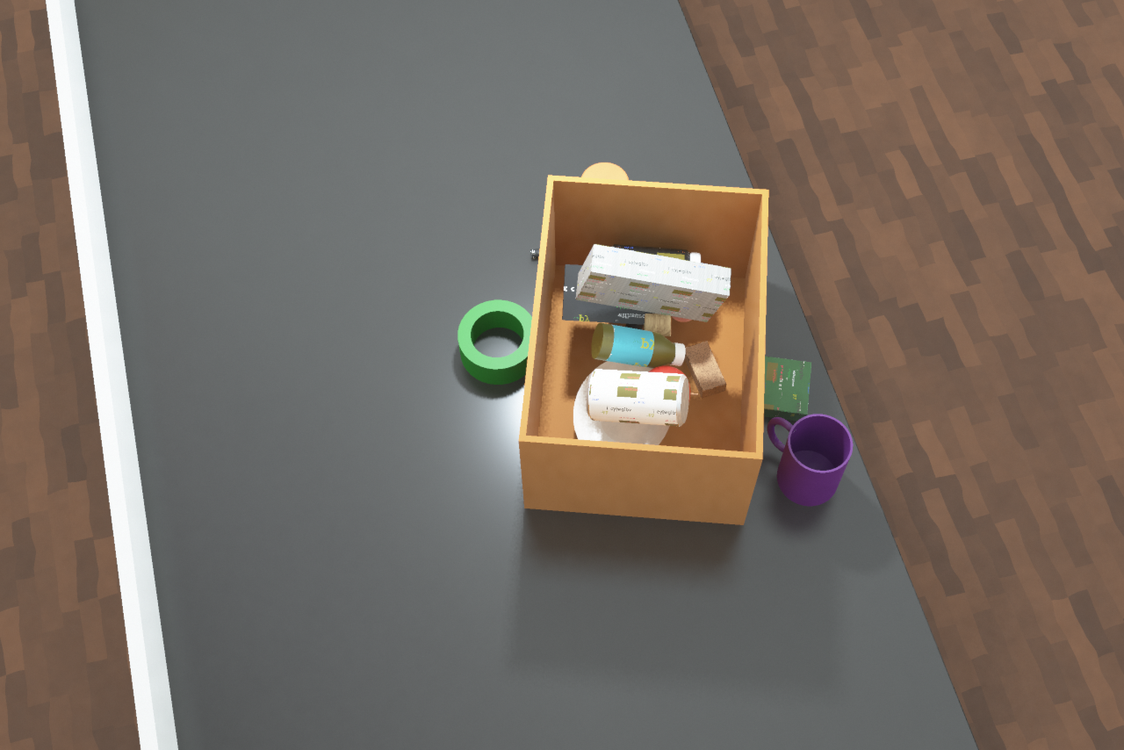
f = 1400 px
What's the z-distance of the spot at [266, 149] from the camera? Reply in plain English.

The spot at [266, 149] sits 2.20 m from the camera.

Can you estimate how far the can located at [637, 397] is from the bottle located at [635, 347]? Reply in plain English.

The straight-line distance between the bottle located at [635, 347] and the can located at [637, 397] is 0.10 m.

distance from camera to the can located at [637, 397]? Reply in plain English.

From where the picture was taken, the can located at [637, 397] is about 1.75 m away.

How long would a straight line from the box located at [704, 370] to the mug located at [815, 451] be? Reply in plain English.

The actual distance between the box located at [704, 370] and the mug located at [815, 451] is close to 0.19 m.

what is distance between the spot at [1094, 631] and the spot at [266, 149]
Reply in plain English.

In the real scene, the spot at [1094, 631] and the spot at [266, 149] are separated by 1.67 m, point to point.

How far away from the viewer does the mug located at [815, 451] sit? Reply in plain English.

Along the camera's viewing axis, the mug located at [815, 451] is 1.95 m out.

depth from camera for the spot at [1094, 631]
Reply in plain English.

The distance from the camera to the spot at [1094, 631] is 2.52 m.

